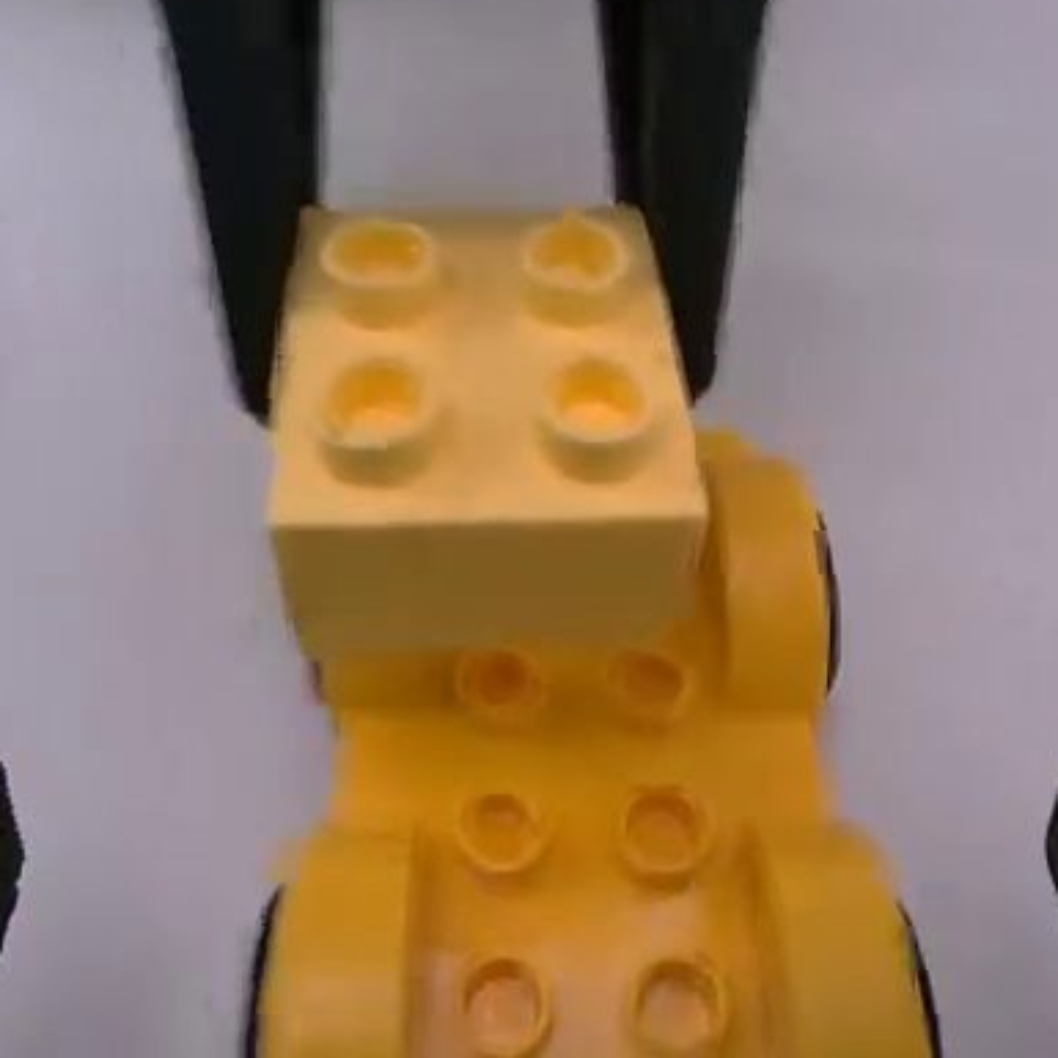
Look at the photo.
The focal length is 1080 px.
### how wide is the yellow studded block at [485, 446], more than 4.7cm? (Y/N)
N.

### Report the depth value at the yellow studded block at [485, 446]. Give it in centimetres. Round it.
I'd estimate 8cm.

